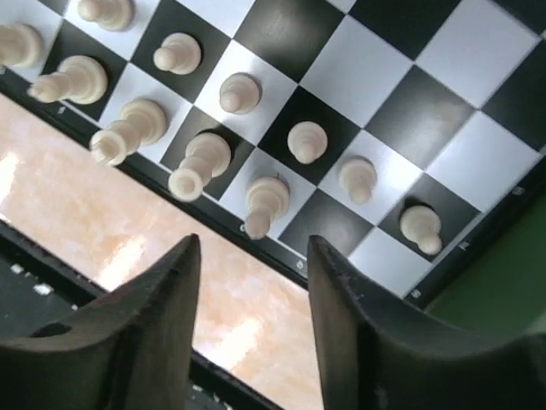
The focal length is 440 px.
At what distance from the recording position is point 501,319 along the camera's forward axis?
0.564 ft

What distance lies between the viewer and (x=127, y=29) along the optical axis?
0.17 meters

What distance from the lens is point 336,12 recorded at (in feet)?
0.53

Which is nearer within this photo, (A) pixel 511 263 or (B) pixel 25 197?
(A) pixel 511 263

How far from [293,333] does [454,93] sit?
0.490ft

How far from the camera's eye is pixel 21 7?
6.83 inches

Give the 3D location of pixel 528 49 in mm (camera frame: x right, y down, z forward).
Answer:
(94, -57, 160)

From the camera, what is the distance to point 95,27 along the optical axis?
6.82 inches

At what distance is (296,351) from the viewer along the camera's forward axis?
25.0cm

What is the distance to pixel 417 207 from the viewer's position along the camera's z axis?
18.7cm

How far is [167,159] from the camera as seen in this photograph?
0.19 m

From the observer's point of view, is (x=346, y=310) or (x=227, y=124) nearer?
(x=346, y=310)

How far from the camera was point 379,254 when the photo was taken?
0.658 feet

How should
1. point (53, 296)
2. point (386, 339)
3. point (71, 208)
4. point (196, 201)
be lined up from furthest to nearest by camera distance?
point (53, 296) → point (71, 208) → point (196, 201) → point (386, 339)

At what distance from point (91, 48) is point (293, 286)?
148 millimetres

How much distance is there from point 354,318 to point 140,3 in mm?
148

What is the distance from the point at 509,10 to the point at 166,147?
0.472 feet

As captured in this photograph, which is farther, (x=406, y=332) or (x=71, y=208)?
(x=71, y=208)

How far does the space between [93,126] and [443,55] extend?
0.485ft

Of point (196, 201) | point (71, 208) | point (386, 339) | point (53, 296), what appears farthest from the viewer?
point (53, 296)

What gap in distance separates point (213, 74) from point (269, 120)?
0.03 metres

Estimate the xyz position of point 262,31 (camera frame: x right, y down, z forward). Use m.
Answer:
(-0.004, -0.067, 0.167)

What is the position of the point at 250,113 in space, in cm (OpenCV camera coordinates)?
(-0.9, -3.8, 18.1)
